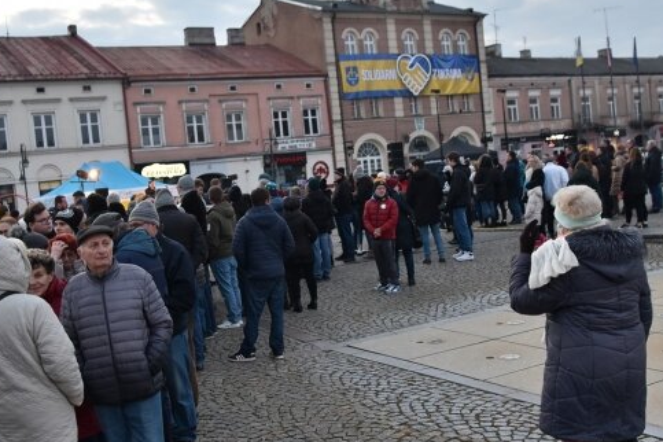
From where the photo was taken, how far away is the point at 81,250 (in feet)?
13.9

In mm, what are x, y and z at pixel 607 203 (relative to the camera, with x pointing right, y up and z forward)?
(6011, 371, 16781)

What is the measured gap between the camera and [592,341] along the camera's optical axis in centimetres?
363

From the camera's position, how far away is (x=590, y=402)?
3.61 metres

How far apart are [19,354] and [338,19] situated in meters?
41.9

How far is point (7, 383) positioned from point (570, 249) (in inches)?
114

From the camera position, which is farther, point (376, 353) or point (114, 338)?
point (376, 353)

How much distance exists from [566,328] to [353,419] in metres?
2.74

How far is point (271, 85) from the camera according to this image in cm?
4193

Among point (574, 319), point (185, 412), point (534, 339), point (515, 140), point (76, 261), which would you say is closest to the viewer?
point (574, 319)

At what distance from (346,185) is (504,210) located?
5.92m

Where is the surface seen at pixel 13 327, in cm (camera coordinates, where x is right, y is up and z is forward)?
(-163, -55, 379)

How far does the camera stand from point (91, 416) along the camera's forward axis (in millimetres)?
4513

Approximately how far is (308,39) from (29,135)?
17055mm

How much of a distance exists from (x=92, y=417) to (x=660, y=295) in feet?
24.5

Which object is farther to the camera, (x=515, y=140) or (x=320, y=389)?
(x=515, y=140)

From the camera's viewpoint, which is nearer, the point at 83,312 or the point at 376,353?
the point at 83,312

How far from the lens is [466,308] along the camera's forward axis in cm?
1010

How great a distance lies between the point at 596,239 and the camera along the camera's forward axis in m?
3.67

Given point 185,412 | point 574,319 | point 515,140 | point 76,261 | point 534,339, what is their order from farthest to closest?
1. point 515,140
2. point 534,339
3. point 76,261
4. point 185,412
5. point 574,319

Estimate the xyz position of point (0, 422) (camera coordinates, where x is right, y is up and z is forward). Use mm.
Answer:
(-1737, -1056, 3870)

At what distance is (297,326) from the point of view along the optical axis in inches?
390

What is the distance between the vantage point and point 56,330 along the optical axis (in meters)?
3.85
